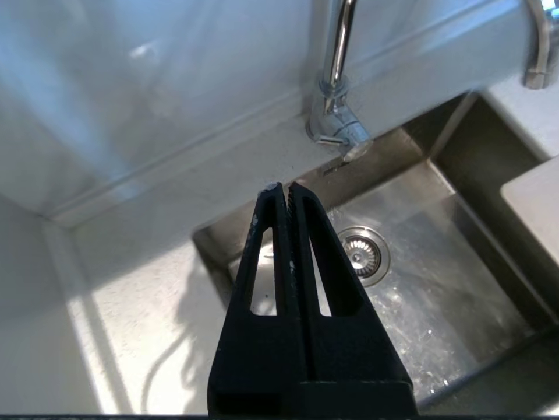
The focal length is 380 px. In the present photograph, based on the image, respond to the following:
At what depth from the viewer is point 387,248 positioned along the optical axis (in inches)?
29.82

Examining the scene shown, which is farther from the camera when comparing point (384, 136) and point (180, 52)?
point (384, 136)

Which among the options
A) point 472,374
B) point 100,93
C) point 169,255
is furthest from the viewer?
point 472,374

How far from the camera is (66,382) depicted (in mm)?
379

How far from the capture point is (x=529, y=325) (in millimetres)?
689

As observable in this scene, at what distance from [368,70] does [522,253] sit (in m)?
0.388

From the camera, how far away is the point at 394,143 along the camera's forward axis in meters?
0.622

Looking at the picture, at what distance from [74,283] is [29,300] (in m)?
0.072

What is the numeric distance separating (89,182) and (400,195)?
1.934 ft

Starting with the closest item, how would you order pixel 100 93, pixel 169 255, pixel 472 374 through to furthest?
pixel 100 93 < pixel 169 255 < pixel 472 374

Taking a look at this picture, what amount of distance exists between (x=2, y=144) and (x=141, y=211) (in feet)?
0.607

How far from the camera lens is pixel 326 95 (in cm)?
47.5

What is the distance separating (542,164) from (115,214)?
1.942 ft

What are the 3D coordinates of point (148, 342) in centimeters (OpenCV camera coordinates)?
(-15.6, 15.8, 43.9)

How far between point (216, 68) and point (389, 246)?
0.508 metres

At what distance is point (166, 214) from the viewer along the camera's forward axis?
49.5cm

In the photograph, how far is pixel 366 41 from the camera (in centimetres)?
51.0

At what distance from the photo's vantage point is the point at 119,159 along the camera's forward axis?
0.441 meters

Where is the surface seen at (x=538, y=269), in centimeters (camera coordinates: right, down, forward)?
(40.6, 9.4, 62.0)

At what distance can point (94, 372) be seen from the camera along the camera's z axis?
422mm

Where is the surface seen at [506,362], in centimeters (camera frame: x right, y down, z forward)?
(37.2, 25.0, 64.1)

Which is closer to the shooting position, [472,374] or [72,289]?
[72,289]
